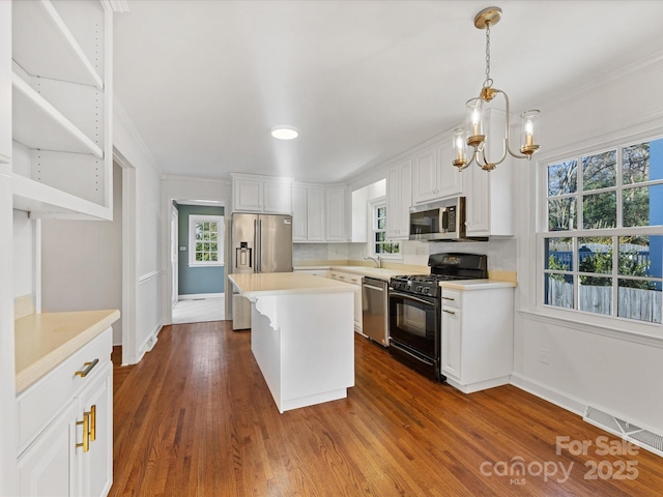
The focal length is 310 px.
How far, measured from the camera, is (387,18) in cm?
161

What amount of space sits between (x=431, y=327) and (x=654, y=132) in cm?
207

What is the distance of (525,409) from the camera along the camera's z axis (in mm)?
2389

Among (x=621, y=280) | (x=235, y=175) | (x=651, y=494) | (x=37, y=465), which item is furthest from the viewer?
(x=235, y=175)

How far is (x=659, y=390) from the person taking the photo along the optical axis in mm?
1946

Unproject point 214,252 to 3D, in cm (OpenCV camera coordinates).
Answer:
(-282, 9, 757)

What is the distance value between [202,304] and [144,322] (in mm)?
3116

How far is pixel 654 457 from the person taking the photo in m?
1.82

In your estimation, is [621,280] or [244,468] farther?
[621,280]

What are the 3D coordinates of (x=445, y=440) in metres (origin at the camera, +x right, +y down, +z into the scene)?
(0.73, 1.22, 1.99)

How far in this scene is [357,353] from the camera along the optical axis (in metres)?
3.63

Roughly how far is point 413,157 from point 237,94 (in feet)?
6.98

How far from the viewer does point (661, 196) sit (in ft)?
6.51

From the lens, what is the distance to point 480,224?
279cm

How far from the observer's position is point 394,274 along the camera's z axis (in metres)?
3.75

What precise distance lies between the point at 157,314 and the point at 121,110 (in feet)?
9.65

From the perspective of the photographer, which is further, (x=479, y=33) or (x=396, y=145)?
(x=396, y=145)

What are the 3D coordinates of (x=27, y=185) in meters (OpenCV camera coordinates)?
(-0.88, -0.18, 0.91)

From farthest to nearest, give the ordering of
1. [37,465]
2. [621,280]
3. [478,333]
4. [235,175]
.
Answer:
1. [235,175]
2. [478,333]
3. [621,280]
4. [37,465]

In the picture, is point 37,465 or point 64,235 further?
point 64,235

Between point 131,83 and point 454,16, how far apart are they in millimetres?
2157

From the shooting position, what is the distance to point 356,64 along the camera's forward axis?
2012mm

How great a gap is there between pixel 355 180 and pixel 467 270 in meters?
2.65
